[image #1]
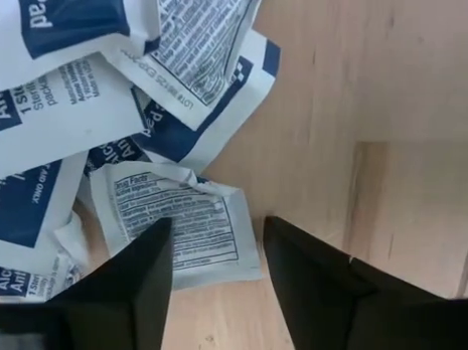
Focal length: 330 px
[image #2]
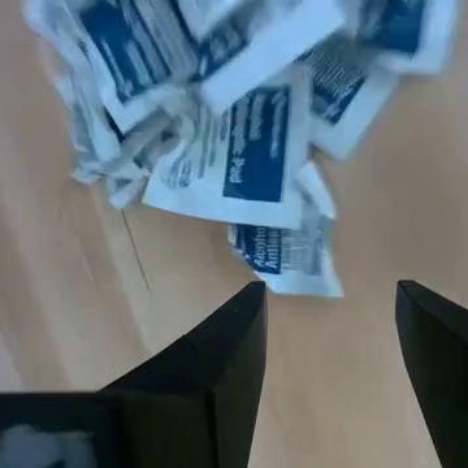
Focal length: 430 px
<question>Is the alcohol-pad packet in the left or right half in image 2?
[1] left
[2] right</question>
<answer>[2] right</answer>
